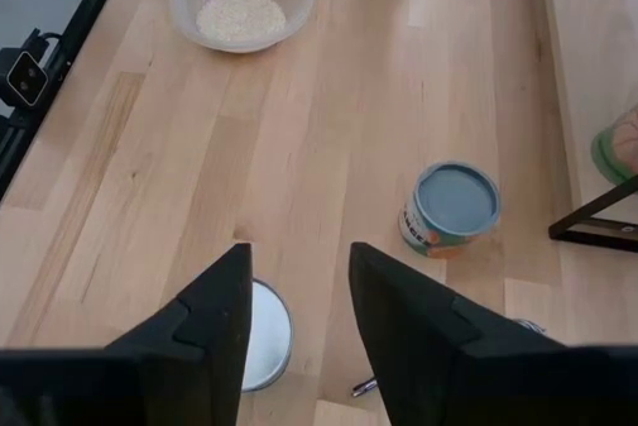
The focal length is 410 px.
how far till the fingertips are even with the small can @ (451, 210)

Roughly 0.202 meters

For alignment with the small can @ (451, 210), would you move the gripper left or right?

Right

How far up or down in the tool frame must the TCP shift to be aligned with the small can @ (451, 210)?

0.065 meters down

